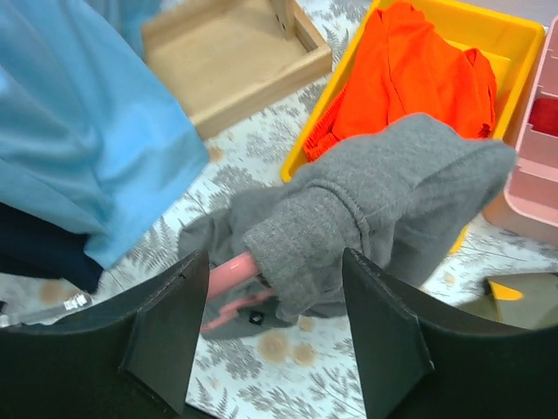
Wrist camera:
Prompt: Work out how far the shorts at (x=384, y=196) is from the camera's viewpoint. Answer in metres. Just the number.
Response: 0.221

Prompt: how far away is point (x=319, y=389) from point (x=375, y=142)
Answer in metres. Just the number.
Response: 0.347

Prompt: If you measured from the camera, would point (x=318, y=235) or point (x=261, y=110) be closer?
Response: point (x=318, y=235)

